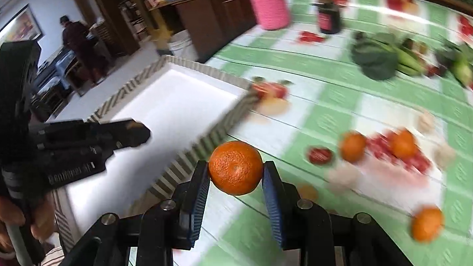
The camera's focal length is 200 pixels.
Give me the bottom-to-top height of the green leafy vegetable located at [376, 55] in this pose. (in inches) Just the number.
1.5

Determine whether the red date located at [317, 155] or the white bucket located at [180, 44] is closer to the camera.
red date

